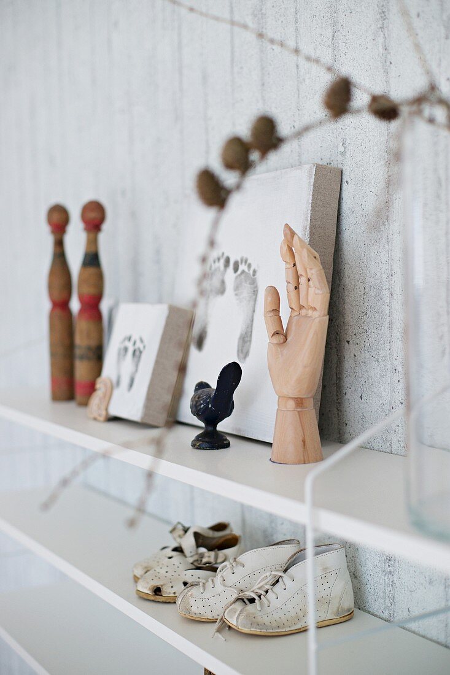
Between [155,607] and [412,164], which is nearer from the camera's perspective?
[412,164]

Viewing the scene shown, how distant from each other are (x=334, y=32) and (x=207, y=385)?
0.59 metres

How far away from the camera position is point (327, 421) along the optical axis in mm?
1104

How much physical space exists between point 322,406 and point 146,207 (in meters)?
0.71

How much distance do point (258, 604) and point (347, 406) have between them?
1.07 feet

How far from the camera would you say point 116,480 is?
5.76 ft

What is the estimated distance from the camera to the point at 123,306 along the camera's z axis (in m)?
1.42

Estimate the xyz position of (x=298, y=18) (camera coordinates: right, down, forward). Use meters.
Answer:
(0.12, -0.53, 1.12)

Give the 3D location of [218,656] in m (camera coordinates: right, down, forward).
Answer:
(-0.01, 0.43, 0.92)

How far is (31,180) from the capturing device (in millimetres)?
2119

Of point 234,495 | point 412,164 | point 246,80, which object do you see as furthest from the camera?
point 246,80

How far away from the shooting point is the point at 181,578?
1.15 m

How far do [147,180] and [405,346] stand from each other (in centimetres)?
84

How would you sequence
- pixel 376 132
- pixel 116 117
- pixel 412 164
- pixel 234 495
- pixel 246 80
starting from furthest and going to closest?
pixel 116 117, pixel 246 80, pixel 376 132, pixel 234 495, pixel 412 164

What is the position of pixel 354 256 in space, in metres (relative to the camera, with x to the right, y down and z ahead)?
(0.20, -0.12, 1.04)

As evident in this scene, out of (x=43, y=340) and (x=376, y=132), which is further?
(x=43, y=340)

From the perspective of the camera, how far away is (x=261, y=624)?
3.17ft

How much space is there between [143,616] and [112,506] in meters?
0.64

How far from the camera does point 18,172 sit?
2197 mm

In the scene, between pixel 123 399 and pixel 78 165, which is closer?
pixel 123 399

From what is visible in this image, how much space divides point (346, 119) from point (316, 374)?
41 centimetres

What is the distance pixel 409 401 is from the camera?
0.67 meters

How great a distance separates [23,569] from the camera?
85.7 inches
